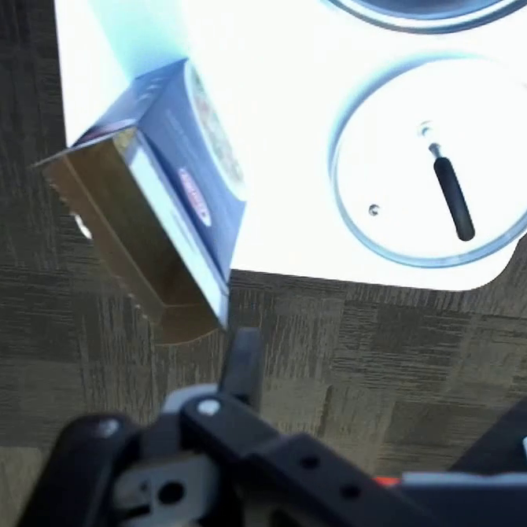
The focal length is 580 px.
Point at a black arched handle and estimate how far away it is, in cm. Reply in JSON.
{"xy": [443, 166], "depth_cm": 35.1}
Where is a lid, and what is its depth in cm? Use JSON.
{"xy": [460, 199], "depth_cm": 34.9}
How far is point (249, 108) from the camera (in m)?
0.404
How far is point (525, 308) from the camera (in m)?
1.275
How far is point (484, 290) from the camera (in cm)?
124.8
